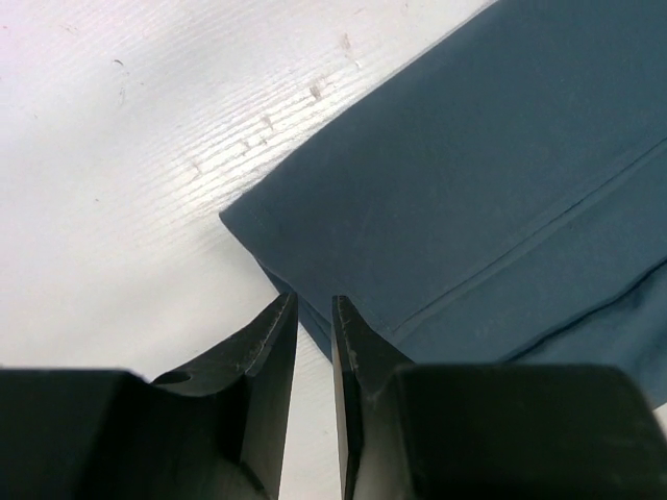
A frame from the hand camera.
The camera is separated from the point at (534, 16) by 21 centimeters.
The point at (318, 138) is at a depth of 22 centimeters.
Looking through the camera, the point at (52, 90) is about 21 centimeters away.
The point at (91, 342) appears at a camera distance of 24 centimeters.
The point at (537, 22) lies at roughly 21 centimeters from the camera.
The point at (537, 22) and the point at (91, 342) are 31 centimeters apart.
